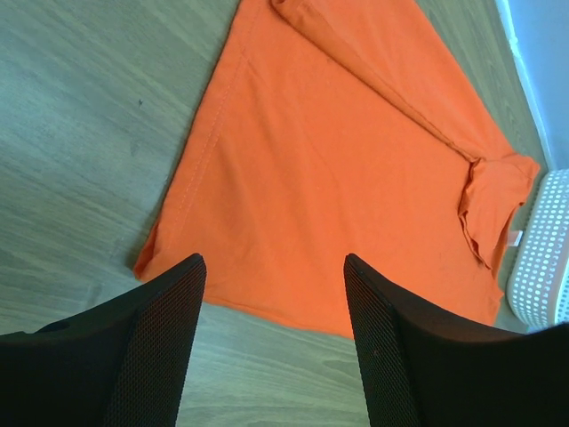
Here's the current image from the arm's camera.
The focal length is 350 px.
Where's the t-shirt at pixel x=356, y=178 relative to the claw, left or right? To reach the t-shirt at pixel x=356, y=178, the hand has to go right.
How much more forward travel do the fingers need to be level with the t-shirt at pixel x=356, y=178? The t-shirt at pixel x=356, y=178 lies ahead of the gripper tips, along the gripper axis, by 15.7 cm.
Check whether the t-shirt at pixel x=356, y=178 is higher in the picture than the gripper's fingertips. Yes.
